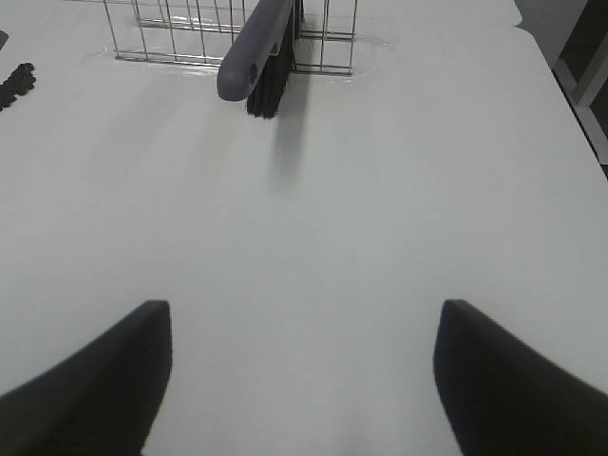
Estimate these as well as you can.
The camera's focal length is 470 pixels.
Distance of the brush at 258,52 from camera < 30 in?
Yes
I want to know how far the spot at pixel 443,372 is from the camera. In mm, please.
~116 mm
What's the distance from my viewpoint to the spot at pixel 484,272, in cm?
~41.0 cm
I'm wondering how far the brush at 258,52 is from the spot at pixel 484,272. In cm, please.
~26.5 cm
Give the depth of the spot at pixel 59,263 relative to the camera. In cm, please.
~40.2 cm
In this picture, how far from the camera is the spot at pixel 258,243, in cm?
~42.2 cm
